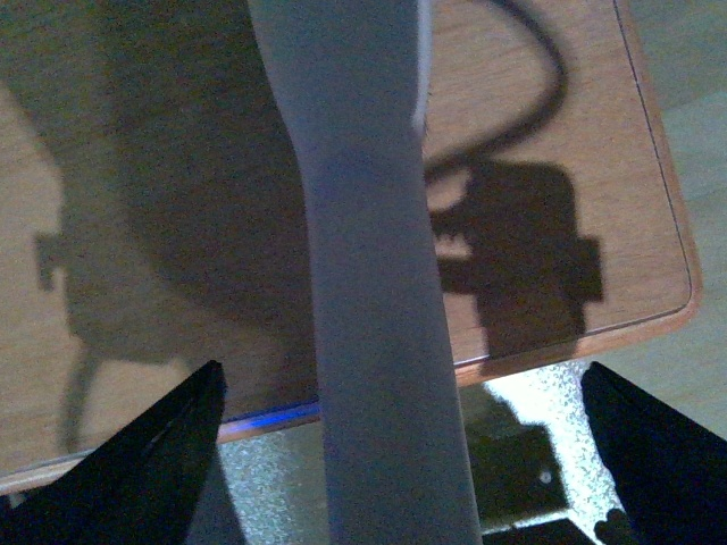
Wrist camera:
depth to the point at (195, 249) (m) = 0.153
the point at (461, 117) camera depth (m) = 0.140
the point at (626, 61) depth (from camera) (m) = 0.134
